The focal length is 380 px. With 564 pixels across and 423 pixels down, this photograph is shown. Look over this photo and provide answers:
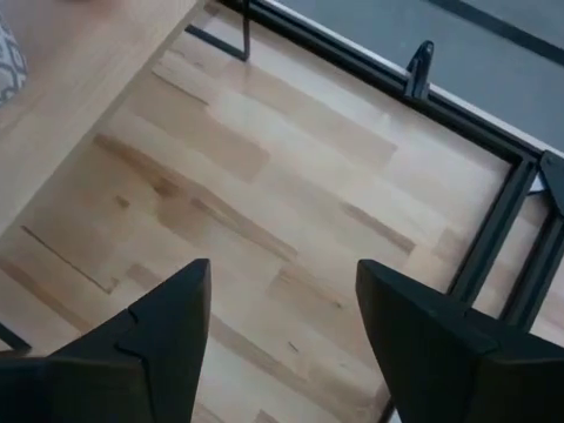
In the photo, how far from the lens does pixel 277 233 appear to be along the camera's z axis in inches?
15.93

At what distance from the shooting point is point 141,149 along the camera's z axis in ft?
1.383

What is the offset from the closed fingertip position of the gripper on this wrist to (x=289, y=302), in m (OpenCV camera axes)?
(0.003, 0.073, 0.276)

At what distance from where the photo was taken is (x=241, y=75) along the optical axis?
0.455 meters

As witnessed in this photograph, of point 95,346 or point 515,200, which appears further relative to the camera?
point 515,200

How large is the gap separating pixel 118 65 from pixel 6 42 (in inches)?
2.82

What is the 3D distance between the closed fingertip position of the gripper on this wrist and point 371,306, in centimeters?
2.2

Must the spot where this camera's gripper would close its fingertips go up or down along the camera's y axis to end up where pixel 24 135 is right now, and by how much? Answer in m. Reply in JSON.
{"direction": "up", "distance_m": 0.073}

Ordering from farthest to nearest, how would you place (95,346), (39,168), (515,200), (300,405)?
(515,200) → (300,405) → (39,168) → (95,346)

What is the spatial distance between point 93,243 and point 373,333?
1.201ft

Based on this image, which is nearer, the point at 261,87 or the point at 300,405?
the point at 300,405

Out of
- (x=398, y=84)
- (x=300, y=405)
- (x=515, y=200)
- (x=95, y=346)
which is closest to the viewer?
(x=95, y=346)

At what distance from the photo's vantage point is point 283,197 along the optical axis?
0.416m

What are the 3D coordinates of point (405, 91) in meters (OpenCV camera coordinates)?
(0.137, -0.134, 0.432)

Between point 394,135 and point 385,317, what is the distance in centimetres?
38.4

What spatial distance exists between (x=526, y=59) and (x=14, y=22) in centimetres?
183.9

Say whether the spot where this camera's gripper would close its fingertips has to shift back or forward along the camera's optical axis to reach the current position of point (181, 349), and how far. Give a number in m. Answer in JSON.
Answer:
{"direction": "back", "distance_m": 0.037}

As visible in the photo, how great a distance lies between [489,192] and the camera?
0.432 meters

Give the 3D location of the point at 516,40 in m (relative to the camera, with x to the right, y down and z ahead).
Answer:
(0.962, -0.703, 1.617)

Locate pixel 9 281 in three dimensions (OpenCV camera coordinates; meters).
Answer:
(-0.278, 0.072, 0.372)

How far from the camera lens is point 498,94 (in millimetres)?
1537

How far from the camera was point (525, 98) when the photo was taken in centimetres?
154.4

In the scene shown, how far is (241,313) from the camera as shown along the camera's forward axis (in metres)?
0.380

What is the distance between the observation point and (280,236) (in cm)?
40.4

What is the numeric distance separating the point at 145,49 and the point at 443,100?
0.323 meters

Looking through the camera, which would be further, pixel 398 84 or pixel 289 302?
pixel 398 84

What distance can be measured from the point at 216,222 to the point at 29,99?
201 millimetres
